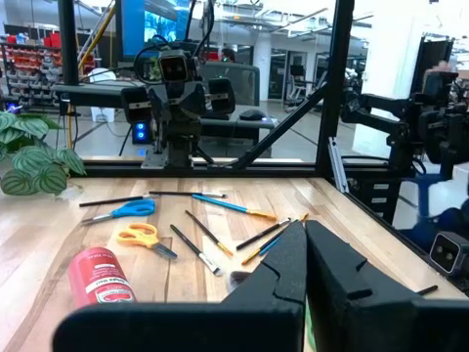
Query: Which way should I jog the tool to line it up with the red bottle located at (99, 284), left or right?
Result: left
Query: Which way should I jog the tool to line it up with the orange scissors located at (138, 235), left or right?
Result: left
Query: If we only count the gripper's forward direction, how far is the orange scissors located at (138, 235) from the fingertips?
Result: 12.2 inches
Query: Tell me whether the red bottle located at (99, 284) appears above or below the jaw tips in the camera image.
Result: below
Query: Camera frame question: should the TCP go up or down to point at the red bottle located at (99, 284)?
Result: down
